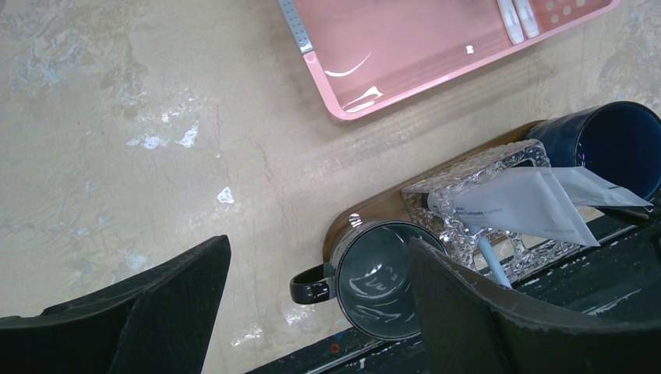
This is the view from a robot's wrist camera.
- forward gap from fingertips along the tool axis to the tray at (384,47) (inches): 10.9
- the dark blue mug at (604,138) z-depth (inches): 12.4
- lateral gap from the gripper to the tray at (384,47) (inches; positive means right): +2.4
